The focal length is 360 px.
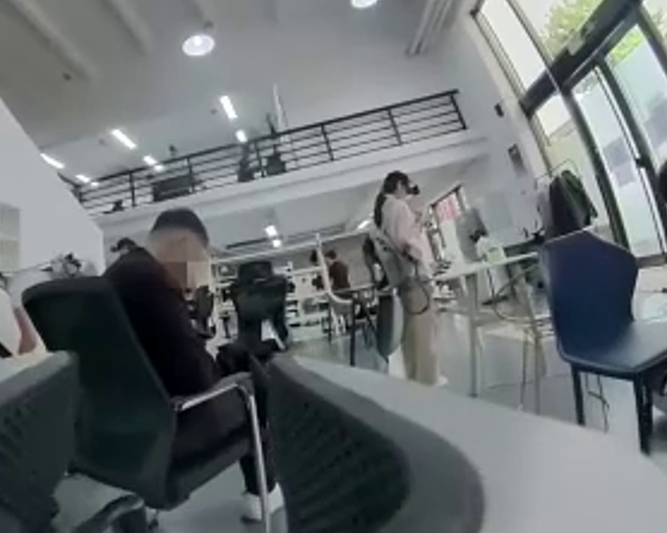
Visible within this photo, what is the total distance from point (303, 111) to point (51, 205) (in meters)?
4.87

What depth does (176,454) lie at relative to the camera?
92.5 centimetres

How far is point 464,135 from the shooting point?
6.71m

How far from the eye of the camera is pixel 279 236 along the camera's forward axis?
7.08 metres

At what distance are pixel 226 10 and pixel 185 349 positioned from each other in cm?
661.1

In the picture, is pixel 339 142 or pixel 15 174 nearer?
pixel 15 174

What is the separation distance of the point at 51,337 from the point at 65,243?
10.624 ft

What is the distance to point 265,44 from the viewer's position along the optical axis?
6071mm

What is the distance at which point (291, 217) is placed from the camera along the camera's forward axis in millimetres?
6815

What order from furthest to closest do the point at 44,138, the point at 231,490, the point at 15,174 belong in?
1. the point at 44,138
2. the point at 15,174
3. the point at 231,490

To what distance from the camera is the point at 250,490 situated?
1497 mm

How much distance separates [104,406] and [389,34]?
7.80m

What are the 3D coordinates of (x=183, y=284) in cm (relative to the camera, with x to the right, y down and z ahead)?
(-46.8, 7.2, 112.3)

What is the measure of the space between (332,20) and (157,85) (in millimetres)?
3715

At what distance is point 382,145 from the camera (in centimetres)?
675.9

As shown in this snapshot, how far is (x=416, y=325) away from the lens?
111.78 inches

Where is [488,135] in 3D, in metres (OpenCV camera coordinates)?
(2.794, -2.084, 6.428)

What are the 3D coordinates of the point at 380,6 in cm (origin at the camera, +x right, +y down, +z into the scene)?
(128.8, -477.8, 623.8)

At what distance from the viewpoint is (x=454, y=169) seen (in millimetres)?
7190

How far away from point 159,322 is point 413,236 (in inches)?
85.91

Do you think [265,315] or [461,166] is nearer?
[265,315]

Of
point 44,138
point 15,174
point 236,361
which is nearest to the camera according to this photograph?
point 236,361

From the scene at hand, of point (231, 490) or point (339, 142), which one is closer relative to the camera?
point (231, 490)
